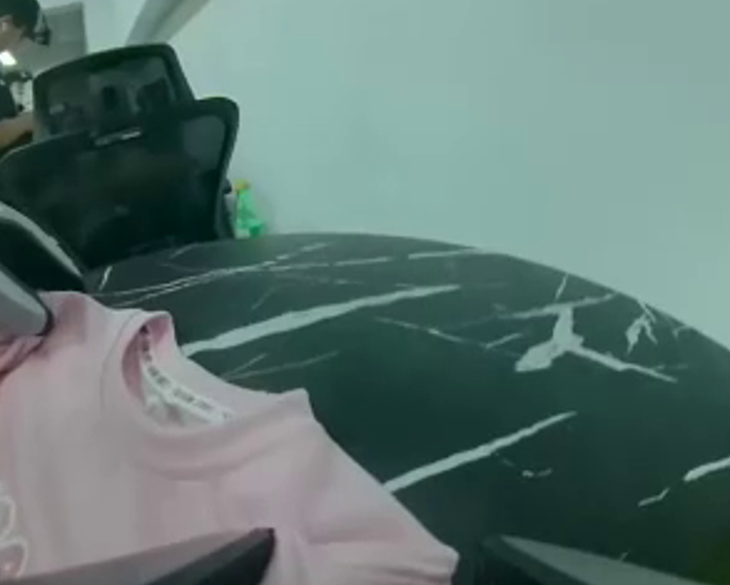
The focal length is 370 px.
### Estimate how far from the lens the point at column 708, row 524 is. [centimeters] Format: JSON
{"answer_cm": 9.8}

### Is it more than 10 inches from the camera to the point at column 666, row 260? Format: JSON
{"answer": true}

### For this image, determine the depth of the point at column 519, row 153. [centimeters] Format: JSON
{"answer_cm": 55.9}

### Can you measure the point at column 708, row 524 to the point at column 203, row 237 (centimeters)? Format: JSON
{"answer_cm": 114.0}

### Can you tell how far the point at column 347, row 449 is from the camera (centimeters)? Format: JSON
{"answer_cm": 15.4}

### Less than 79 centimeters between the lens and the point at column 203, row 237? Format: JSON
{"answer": false}

